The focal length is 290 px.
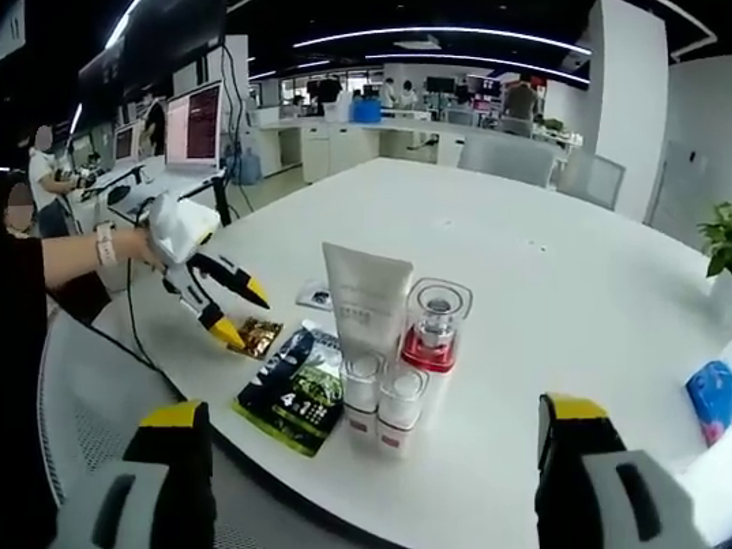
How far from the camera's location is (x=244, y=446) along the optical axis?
0.230m

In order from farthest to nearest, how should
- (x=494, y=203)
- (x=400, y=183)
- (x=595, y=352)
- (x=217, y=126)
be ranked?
(x=400, y=183)
(x=494, y=203)
(x=217, y=126)
(x=595, y=352)

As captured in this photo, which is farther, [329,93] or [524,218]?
[329,93]

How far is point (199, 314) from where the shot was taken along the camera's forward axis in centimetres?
29.2

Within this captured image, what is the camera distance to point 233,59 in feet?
10.872

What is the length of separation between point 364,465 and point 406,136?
3536 mm

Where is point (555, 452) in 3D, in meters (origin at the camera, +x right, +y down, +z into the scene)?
(0.057, 0.054, 0.060)

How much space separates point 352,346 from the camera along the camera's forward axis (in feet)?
0.651

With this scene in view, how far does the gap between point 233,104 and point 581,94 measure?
5877 mm

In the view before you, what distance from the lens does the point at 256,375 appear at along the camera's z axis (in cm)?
30.4

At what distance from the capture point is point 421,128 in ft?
7.799

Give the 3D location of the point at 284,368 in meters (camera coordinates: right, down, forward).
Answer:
(-0.095, 0.109, 0.313)

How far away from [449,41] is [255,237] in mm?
5753

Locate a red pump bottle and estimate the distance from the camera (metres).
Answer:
(434, 334), 0.170 metres

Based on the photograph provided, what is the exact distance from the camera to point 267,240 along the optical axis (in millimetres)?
583

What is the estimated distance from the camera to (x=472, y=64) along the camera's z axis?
162.84 inches

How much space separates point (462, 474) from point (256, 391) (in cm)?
22.9

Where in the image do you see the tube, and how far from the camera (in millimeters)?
(366,304), 180 millimeters

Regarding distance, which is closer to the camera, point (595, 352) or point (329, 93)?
point (595, 352)

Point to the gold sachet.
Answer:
(261,337)
